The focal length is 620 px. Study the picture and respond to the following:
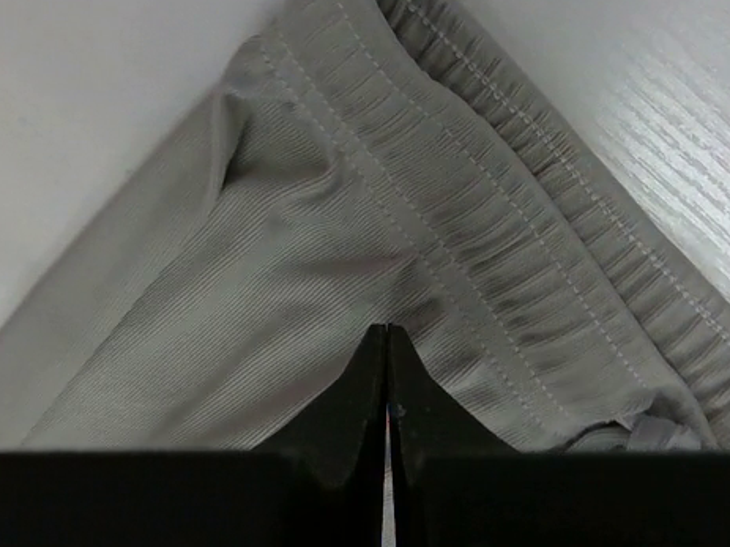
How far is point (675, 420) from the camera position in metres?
0.138

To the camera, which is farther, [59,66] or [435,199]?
[59,66]

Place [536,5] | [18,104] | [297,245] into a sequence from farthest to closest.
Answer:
[18,104], [297,245], [536,5]

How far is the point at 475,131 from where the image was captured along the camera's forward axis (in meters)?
0.133

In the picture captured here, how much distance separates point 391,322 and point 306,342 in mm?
25

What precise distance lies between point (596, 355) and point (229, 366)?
9.8 centimetres

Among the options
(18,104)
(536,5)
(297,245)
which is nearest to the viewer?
(536,5)

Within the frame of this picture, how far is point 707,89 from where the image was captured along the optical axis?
4.98 inches

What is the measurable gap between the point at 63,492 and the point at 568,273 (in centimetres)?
12.1

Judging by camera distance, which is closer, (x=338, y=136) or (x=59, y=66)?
(x=338, y=136)

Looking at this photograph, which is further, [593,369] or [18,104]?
[18,104]

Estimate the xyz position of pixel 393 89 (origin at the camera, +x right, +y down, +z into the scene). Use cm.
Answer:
(0.6, -4.0, 13.2)

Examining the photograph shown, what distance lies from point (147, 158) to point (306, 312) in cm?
6.2

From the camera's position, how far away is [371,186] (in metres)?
0.140

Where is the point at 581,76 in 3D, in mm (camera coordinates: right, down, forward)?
(48, -43, 132)

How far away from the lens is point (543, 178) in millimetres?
135

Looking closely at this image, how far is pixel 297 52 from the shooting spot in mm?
137

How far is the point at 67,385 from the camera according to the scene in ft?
0.654

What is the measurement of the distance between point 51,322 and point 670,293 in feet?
0.581

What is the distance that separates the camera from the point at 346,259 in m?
0.151

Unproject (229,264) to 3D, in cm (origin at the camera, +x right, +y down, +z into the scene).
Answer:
(-3.5, -0.3, 16.2)

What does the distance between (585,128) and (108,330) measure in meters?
0.143

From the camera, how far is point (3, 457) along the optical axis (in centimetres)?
3.5
